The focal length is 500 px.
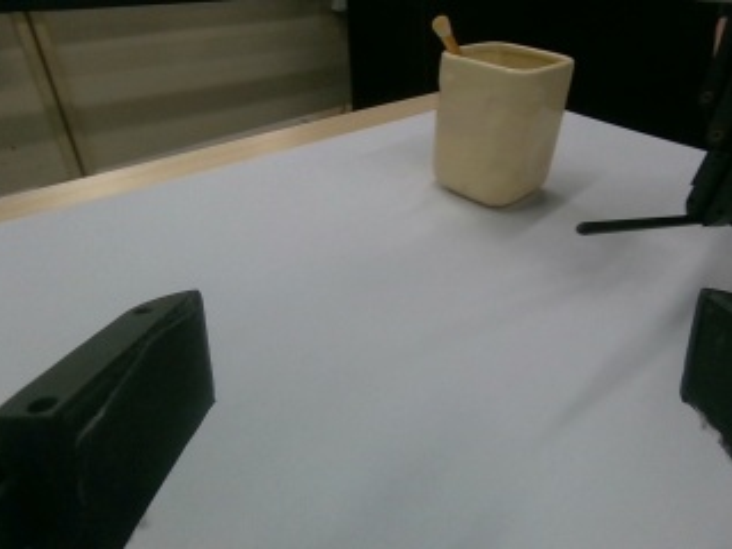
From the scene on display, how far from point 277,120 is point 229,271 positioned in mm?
1513

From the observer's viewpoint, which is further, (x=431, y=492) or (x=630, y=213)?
(x=630, y=213)

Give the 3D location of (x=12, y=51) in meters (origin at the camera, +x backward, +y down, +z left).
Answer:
(-1.173, -0.511, 0.807)

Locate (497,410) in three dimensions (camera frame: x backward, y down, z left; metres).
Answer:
(-0.234, 0.065, -0.063)

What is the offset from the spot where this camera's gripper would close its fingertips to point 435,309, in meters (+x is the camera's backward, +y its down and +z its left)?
(-0.183, 0.015, -0.025)

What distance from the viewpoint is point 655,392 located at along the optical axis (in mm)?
243

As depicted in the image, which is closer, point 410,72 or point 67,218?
point 67,218

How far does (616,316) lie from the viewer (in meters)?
0.291

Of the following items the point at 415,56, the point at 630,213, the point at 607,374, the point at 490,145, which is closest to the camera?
the point at 607,374

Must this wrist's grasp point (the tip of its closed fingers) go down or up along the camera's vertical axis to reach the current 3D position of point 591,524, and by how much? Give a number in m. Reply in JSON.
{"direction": "down", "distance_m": 0.092}

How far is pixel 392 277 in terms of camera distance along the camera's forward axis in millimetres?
320

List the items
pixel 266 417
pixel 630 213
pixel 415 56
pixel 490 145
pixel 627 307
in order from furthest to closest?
pixel 415 56 → pixel 630 213 → pixel 490 145 → pixel 627 307 → pixel 266 417

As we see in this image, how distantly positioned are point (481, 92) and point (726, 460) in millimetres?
268

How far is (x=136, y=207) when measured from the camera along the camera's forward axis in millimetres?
392

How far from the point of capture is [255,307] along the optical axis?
11.61 inches

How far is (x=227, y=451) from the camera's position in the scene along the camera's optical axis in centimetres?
21.6

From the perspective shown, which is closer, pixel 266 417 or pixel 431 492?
pixel 431 492

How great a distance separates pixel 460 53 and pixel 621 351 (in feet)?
0.815

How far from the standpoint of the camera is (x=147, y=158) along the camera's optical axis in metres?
1.487

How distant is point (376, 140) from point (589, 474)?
0.393 meters

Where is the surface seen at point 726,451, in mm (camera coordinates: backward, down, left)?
(-215, 81, -164)

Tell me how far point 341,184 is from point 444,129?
100mm

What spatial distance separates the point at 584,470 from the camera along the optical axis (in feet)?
0.683

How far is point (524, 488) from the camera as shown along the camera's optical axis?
20.1 cm

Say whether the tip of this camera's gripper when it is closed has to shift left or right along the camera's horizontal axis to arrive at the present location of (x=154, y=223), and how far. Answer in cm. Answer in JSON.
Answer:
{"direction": "left", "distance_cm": 17.3}

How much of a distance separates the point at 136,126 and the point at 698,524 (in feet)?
5.103

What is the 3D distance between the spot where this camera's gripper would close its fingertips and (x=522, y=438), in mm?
140
